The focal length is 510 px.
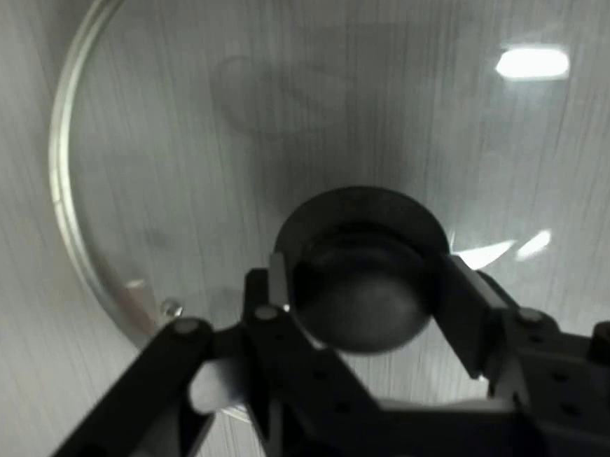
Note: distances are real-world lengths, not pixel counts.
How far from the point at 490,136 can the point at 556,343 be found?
102 mm

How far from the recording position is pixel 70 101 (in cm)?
20.4

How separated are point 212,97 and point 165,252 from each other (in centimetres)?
8.4

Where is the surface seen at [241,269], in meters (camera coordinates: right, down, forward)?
(-0.031, 0.020, 0.250)

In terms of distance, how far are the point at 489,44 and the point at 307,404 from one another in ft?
0.49

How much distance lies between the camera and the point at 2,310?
288 millimetres

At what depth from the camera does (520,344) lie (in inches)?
4.62

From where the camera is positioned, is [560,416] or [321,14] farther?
[321,14]

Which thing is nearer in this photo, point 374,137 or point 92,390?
point 374,137

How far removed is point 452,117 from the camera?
0.659 feet

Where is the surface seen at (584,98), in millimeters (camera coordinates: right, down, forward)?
(99, -47, 192)

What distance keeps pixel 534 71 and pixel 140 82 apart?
0.496 feet

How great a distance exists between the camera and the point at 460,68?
192 millimetres

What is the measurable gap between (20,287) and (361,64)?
8.63 inches

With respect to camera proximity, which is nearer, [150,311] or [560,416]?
[560,416]

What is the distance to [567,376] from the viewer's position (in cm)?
10.1

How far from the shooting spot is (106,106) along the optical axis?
0.713 ft

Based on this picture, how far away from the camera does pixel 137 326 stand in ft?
0.85

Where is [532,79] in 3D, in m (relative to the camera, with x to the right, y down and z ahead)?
(0.081, -0.053, 0.191)

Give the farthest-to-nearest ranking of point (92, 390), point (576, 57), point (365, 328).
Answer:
point (92, 390), point (576, 57), point (365, 328)

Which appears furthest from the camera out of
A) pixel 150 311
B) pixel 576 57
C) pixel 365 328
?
pixel 150 311

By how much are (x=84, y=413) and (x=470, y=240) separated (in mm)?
260

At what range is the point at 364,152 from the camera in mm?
213
